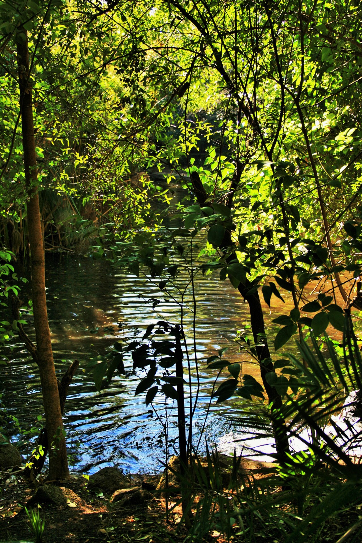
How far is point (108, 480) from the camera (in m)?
3.801
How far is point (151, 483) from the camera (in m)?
3.640
